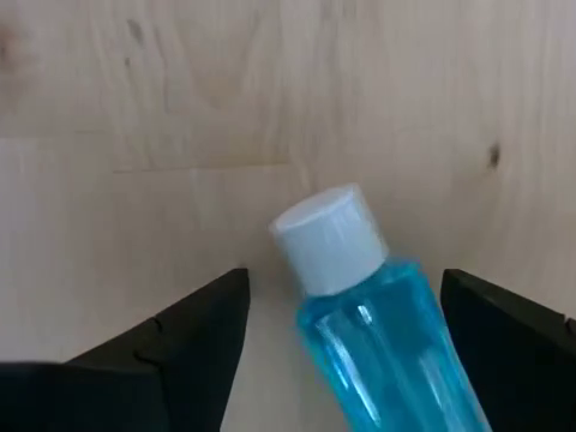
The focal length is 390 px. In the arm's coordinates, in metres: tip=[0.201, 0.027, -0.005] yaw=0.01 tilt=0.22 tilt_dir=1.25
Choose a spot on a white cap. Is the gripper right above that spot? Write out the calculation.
White cap: at (324, 232)
Going straight down, the gripper lands at: (343, 283)
Error right in the image ≈ -0.007 m
Error up in the image ≈ 0.018 m
Image right, in the arm's axes = (cos(yaw), sin(yaw)) = (cos(0.01), sin(0.01)) = (1.000, 0.010)
Image up, in the arm's axes = (-sin(yaw), cos(yaw)) = (-0.010, 1.000)
Move = error right × image right + error up × image up = -0.007 × (1.000, 0.010) + 0.018 × (-0.010, 1.000) = (-0.007, 0.018) m
Target = tip + move = (0.201, 0.027) + (-0.007, 0.018) = (0.194, 0.045) m
Distance to move = √((-0.007)² + 0.018²) = 0.019 m
Lined up (within 0.02 m)? 0.019 < 0.02, so yes
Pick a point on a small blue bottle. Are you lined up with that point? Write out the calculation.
Small blue bottle: at (370, 317)
Going straight down, the gripper lands at: (343, 283)
Error right in the image ≈ 0.006 m
Error up in the image ≈ -0.005 m
Image right, in the arm's axes = (cos(yaw), sin(yaw)) = (cos(0.01), sin(0.01)) = (1.000, 0.010)
Image up, in the arm's axes = (-sin(yaw), cos(yaw)) = (-0.010, 1.000)
Move = error right × image right + error up × image up = 0.006 × (1.000, 0.010) + (-0.005) × (-0.010, 1.000) = (0.006, -0.005) m
Target = tip + move = (0.201, 0.027) + (0.006, -0.005) = (0.207, 0.022) m
Distance to move = √(0.006² + (-0.005)²) = 0.008 m
Lined up (within 0.02 m)? 0.008 < 0.02, so yes
